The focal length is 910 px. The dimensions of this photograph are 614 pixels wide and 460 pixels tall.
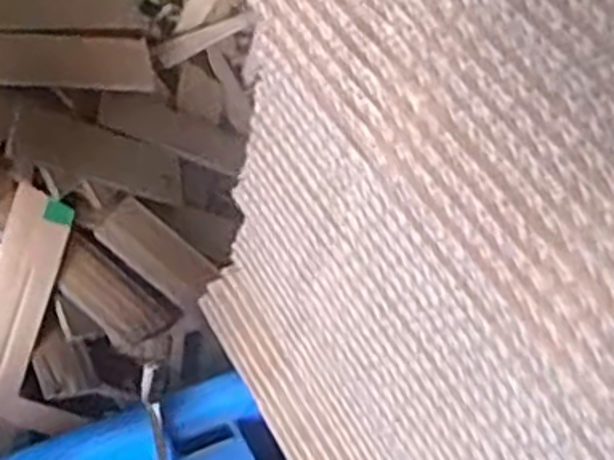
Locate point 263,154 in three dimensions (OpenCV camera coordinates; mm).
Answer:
(-17, -27, 334)

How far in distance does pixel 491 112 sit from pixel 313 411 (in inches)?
8.22

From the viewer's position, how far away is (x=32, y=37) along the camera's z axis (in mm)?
588

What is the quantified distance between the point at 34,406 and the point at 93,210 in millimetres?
129

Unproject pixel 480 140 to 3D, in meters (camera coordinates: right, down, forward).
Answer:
(0.036, -0.019, 0.213)

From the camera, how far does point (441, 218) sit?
0.23 m

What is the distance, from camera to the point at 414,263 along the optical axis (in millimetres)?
270

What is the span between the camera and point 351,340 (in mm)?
323

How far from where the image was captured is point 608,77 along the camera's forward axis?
0.568 ft

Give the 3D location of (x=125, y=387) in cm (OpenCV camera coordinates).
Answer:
(-11.6, 10.1, 57.3)

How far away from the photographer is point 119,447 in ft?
1.35

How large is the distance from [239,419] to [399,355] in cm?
16.2

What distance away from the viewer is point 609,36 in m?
0.17

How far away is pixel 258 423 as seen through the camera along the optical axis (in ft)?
1.44

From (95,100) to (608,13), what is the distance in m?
0.47

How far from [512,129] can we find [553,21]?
0.03 m

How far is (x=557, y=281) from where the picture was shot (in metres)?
0.21
